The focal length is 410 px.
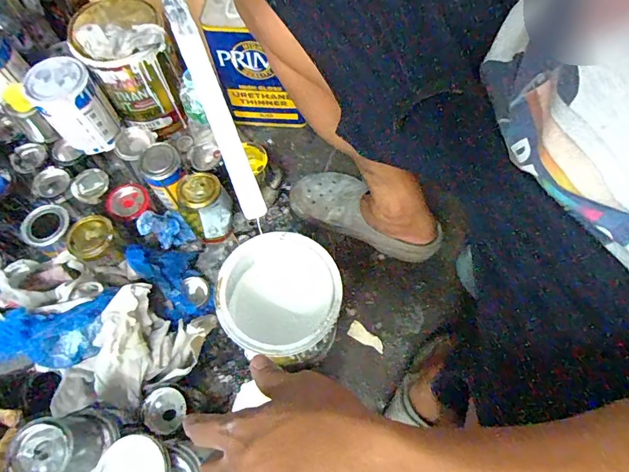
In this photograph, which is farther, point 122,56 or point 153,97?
point 153,97

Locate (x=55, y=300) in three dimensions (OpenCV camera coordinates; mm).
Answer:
(-374, 92, 593)

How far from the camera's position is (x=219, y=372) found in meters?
0.69

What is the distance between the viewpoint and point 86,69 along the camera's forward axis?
0.69m

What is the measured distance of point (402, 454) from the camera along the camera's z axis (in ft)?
0.65

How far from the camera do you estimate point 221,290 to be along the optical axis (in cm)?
53.7

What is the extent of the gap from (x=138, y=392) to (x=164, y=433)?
0.08 meters

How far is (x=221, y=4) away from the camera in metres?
0.67

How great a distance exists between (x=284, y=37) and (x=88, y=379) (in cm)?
56.1

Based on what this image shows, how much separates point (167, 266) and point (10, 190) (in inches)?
12.55

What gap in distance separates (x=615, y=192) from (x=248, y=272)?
496mm

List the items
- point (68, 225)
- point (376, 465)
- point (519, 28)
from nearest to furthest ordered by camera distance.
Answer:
point (376, 465) < point (519, 28) < point (68, 225)

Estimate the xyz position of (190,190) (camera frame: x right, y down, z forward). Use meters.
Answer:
(-0.207, -0.076, 0.684)

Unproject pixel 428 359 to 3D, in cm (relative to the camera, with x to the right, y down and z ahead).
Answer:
(17.6, 19.0, 63.3)

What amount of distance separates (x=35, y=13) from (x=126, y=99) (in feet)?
0.90

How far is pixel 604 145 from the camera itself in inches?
10.35

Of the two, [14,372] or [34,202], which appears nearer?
[14,372]

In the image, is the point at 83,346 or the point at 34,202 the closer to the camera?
the point at 83,346

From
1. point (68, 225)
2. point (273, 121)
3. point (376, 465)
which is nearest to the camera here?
point (376, 465)

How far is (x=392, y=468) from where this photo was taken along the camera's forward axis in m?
0.20

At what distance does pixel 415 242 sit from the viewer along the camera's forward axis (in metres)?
0.70

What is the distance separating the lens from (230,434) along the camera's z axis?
26.2 cm

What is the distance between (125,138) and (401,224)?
1.735 ft
